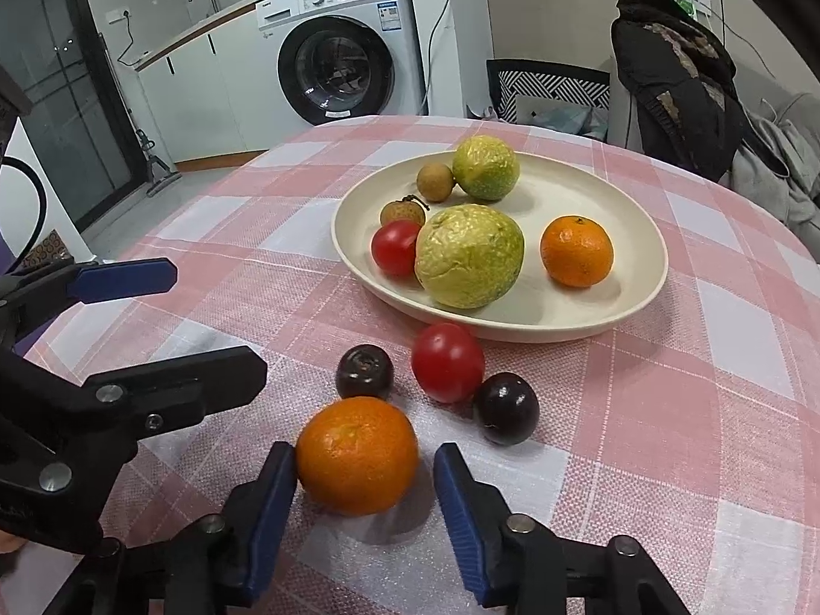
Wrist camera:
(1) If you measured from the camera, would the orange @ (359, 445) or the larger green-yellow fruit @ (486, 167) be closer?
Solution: The orange
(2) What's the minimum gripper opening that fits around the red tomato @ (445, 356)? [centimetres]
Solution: 2.2 centimetres
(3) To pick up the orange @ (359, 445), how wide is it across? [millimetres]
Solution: 34 millimetres
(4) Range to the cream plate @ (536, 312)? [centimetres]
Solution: 13.8 centimetres
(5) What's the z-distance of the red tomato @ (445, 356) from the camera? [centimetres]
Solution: 10.7 centimetres
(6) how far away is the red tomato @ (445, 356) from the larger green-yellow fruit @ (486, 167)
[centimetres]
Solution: 12.9 centimetres
